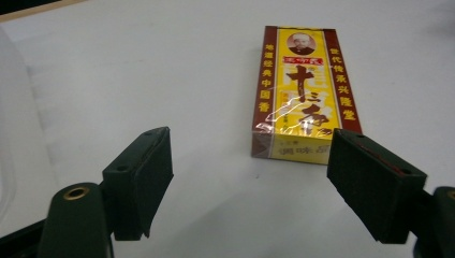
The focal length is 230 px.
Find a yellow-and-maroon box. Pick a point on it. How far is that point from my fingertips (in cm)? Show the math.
Where the fingertips would meet: at (247, 144), depth ≈ 11.4 cm
Yellow-and-maroon box: at (305, 104), depth ≈ 13.5 cm
Forward = object depth - fingertip depth = 13.5 - 11.4 = 2.1 cm
Right of the fingertips ≈ 3.5 cm
Down from the fingertips ≈ -2.2 cm
Straight-line distance = √(forward² + right² + down²) = √(2.1² + 3.5² + (-2.2)²) = 4.6 cm
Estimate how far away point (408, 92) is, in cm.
17.3
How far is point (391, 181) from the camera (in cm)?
6.6
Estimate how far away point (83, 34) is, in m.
0.249
